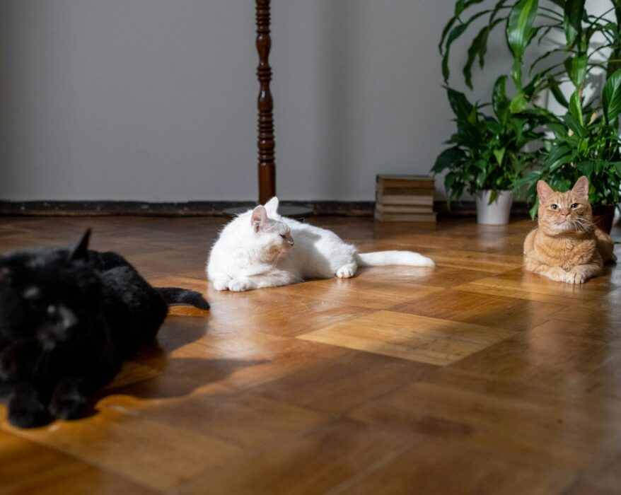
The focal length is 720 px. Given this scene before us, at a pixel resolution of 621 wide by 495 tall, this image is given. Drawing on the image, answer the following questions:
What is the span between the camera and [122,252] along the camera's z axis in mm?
2783

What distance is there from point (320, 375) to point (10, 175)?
3305mm

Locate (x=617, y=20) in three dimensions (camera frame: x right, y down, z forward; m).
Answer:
(1.41, -1.04, 3.31)

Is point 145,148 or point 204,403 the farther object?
point 145,148

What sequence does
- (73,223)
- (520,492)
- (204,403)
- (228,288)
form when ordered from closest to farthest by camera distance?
(520,492), (204,403), (228,288), (73,223)

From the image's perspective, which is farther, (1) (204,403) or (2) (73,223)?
(2) (73,223)

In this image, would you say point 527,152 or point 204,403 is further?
point 527,152

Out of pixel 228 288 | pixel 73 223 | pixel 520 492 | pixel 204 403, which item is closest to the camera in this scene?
pixel 520 492

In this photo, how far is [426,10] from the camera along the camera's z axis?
411cm

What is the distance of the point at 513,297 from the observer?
205cm

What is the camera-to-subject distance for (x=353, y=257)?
2479 mm

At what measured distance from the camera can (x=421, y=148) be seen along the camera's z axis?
425 centimetres

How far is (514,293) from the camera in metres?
2.11

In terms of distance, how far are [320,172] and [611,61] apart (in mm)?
1698

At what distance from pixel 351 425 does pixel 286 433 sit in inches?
4.0

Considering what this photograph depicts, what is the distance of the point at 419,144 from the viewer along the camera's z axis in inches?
167

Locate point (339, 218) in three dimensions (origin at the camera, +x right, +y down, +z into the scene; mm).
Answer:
(163, -167, 4105)

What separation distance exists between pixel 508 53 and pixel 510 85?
0.19 meters

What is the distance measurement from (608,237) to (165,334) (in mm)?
1778

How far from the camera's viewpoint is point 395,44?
13.6 ft

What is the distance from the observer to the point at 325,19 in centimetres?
409

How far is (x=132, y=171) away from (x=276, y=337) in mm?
2774

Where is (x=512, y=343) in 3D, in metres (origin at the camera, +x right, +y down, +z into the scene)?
(0.43, 0.21, 1.55)
